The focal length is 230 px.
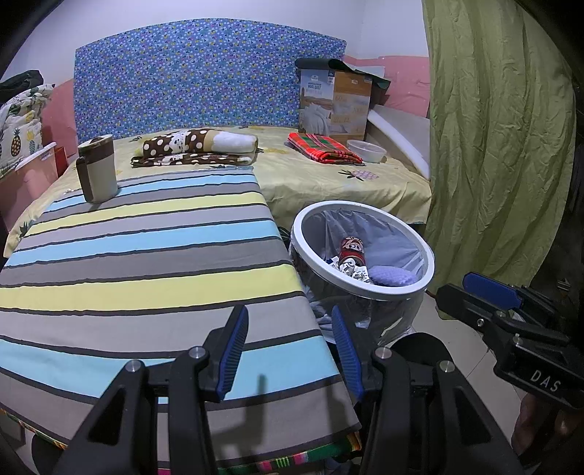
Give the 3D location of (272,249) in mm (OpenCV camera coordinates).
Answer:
(-22, -5, 298)

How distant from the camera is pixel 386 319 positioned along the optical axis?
0.961ft

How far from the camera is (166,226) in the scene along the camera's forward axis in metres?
0.309

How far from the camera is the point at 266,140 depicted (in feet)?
3.661

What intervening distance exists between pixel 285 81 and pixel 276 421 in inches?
66.23

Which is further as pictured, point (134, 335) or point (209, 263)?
point (209, 263)

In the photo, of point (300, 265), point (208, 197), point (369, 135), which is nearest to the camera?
point (300, 265)

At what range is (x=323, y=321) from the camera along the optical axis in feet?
1.023

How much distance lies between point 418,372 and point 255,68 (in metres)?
1.630

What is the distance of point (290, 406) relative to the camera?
148 millimetres

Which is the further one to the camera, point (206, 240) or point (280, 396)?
point (206, 240)

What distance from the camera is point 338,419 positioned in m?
0.141

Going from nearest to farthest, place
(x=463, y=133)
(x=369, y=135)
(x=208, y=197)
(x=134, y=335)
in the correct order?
(x=134, y=335) < (x=208, y=197) < (x=463, y=133) < (x=369, y=135)

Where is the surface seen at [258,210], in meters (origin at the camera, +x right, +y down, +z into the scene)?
(-0.051, -0.070, 0.372)

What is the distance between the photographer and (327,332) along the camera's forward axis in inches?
12.34

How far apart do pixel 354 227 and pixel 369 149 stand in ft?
3.164

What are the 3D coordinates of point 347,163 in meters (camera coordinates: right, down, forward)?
(0.264, -0.405, 0.943)

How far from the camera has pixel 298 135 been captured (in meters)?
1.027

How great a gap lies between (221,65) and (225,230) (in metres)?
1.371

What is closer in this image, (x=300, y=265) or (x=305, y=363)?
(x=305, y=363)

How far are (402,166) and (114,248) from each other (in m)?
1.279

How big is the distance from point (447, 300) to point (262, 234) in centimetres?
25.6

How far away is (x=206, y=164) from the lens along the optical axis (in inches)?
28.93
